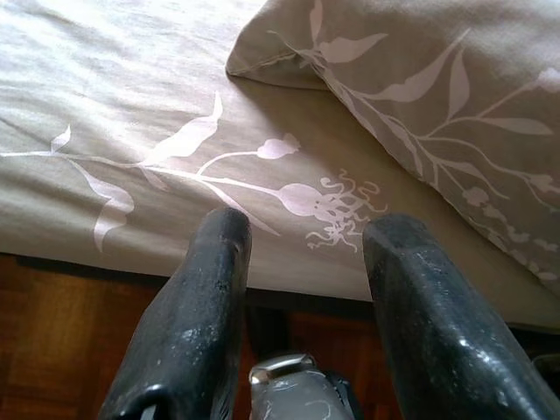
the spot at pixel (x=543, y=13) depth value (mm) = 136
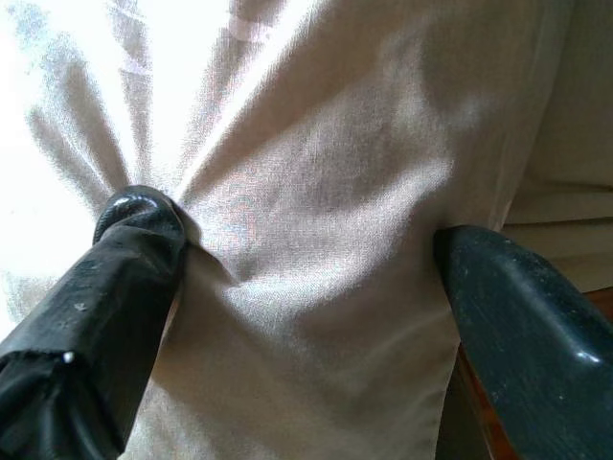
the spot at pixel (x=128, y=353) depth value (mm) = 65
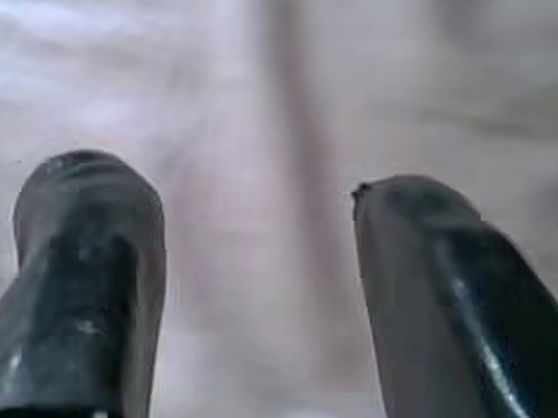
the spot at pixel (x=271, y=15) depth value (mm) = 262
